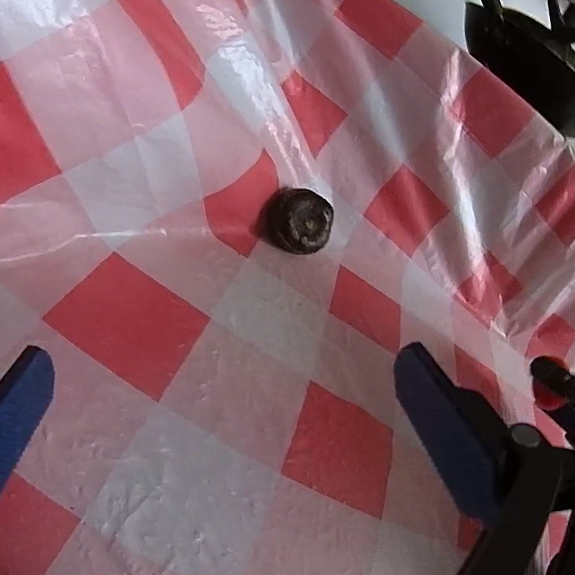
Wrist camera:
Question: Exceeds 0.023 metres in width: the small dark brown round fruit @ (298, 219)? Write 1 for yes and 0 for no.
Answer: 1

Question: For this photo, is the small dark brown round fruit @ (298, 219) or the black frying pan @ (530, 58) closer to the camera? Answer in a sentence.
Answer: Between the small dark brown round fruit @ (298, 219) and the black frying pan @ (530, 58), the lens is nearest to the small dark brown round fruit.

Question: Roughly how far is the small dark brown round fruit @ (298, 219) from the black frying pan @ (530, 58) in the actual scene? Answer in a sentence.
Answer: The small dark brown round fruit @ (298, 219) and the black frying pan @ (530, 58) are 43.0 centimetres apart.

